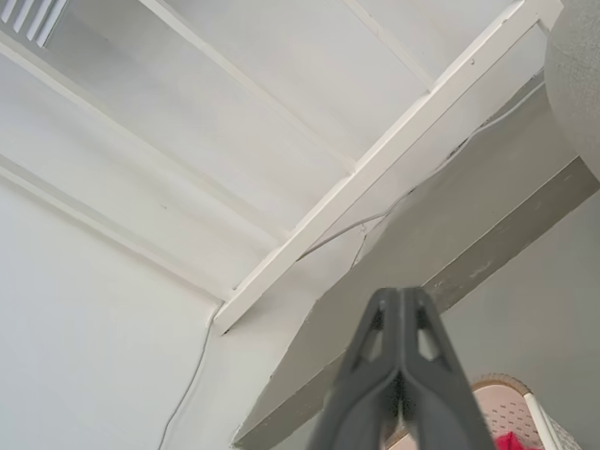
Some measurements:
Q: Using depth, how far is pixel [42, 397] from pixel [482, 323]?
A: 76.8 cm.
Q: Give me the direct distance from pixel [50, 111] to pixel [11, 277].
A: 29.7 cm.
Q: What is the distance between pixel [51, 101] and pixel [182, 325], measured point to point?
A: 46.8 cm.
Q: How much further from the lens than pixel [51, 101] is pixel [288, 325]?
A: 14.8 cm.
